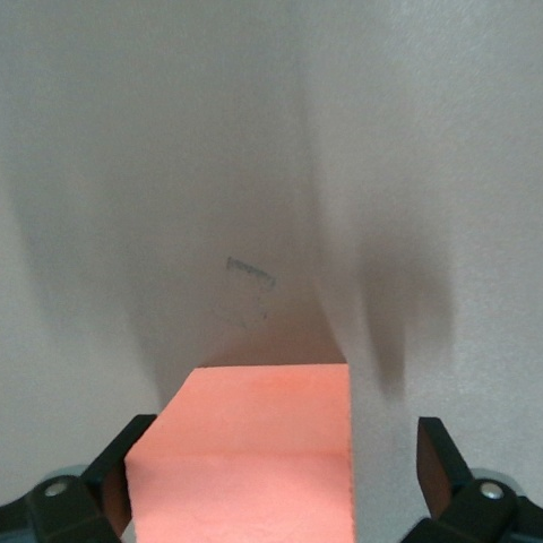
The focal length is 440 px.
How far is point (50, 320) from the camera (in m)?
0.177
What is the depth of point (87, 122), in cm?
16.1
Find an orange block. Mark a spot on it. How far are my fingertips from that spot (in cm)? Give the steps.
Where the fingertips would meet: pixel (288, 442), depth ≈ 16.4 cm
Orange block: pixel (242, 460), depth ≈ 11.4 cm
Ahead = object depth − fingertip depth = 11.4 − 16.4 = -5.0 cm
Right of the fingertips ≈ -0.9 cm
Down from the fingertips ≈ -1.4 cm
Straight-line distance = √(ahead² + right² + down²) = √((-5.0)² + (-0.9)² + (-1.4)²) = 5.3 cm
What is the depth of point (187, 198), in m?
0.164
